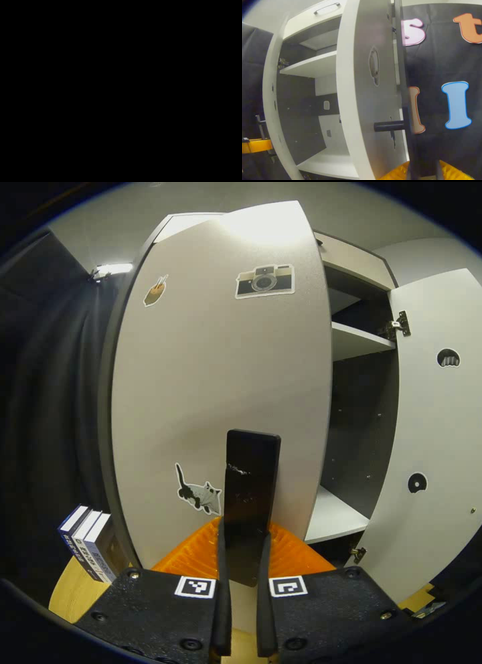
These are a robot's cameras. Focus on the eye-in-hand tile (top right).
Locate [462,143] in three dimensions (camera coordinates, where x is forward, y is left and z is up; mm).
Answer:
(534, -509, -327)

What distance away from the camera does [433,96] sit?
0.625 m

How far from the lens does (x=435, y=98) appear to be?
24.45 inches

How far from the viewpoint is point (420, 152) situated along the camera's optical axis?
633mm

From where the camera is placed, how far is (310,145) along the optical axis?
60.9 cm

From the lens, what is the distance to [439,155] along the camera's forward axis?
0.586 meters

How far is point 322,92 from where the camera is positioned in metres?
0.728

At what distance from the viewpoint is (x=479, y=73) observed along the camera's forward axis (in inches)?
20.67

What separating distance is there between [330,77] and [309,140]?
36.3 centimetres

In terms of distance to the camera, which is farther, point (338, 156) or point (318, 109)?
point (318, 109)

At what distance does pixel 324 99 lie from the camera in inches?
28.41

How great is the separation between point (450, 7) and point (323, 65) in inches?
32.79

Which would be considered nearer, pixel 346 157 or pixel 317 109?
pixel 346 157

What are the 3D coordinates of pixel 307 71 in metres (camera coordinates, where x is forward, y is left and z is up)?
(0.594, 0.256, 0.094)

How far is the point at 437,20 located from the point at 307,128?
96.0 centimetres

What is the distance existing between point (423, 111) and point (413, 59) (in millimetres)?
317

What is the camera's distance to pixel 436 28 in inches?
25.39

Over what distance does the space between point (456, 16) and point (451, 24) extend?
9.0 cm

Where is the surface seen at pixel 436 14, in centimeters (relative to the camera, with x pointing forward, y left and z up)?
(65.2, -38.6, 55.3)

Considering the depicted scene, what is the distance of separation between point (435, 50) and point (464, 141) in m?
0.593
